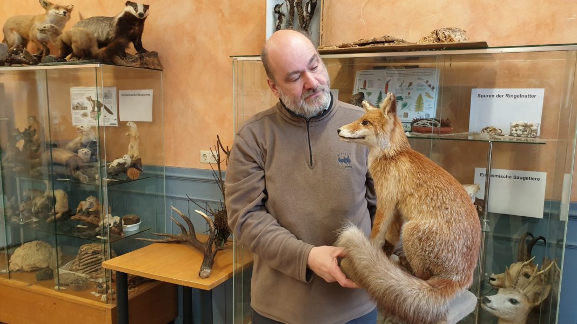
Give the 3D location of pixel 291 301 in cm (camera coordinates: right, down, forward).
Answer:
(1, 49, 136)

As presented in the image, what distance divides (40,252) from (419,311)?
9.20 ft

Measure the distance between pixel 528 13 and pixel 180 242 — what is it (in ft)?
7.28

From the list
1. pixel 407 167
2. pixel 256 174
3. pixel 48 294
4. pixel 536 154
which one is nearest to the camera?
pixel 407 167

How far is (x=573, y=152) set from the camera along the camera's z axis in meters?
1.43

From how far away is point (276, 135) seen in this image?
1.37 m

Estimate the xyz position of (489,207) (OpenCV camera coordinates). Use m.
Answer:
(0.86, 0.20, 1.67)

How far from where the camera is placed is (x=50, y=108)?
109 inches

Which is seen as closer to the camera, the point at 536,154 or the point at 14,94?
the point at 536,154

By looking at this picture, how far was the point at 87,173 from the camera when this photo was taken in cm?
259

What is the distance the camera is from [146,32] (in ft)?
8.89

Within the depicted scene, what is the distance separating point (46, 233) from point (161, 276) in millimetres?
1443

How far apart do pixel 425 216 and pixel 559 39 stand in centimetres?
134

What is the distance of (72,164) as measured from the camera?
2.65 meters

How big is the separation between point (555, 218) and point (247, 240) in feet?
3.97

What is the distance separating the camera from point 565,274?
5.87ft

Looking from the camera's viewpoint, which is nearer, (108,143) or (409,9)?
(409,9)

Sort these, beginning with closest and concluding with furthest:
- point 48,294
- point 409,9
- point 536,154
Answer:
point 536,154 < point 409,9 < point 48,294

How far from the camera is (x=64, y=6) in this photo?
2.72 m

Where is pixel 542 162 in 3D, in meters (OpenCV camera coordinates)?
(1.04, 0.00, 1.59)

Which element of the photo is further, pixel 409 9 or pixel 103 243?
pixel 103 243

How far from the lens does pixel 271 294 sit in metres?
1.42

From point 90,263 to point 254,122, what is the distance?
5.86 feet
